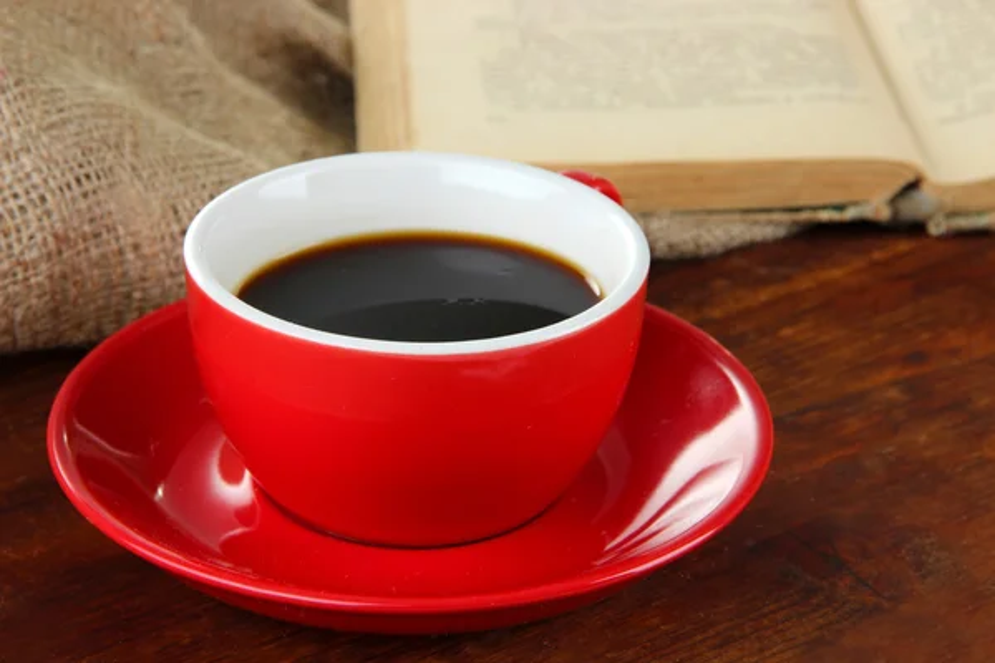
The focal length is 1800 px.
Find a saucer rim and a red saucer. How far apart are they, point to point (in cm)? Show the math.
Saucer rim: at (395, 604), depth ≈ 33.4 cm
Red saucer: at (337, 582), depth ≈ 36.4 cm
Difference in the image plane ≈ 1.3 cm
Depth difference = 36.4 − 33.4 = 3.0 cm
Total distance = √(difference in the image plane² + depth difference²) = √(1.3² + 3.0²) = 3.3 cm
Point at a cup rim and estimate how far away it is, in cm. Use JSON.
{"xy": [418, 347], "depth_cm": 34.1}
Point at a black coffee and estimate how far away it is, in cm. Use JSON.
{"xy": [422, 287], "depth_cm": 40.0}
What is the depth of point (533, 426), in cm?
35.8
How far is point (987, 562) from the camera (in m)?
0.40
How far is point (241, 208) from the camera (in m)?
0.39
